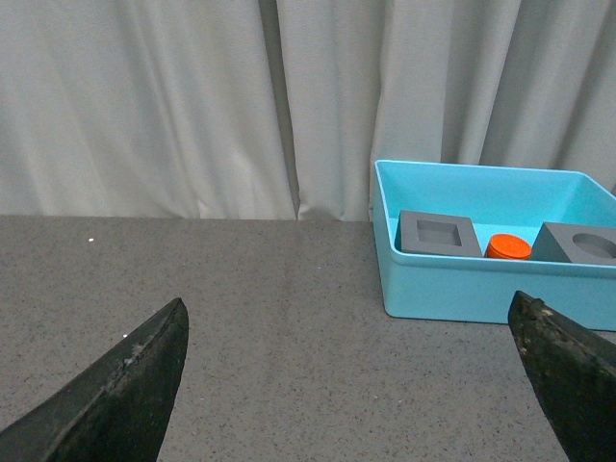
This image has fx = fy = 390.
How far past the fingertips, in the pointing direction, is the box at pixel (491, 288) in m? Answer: 0.252 metres
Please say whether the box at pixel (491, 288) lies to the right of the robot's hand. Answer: yep
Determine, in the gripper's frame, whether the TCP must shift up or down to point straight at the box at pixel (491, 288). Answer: down
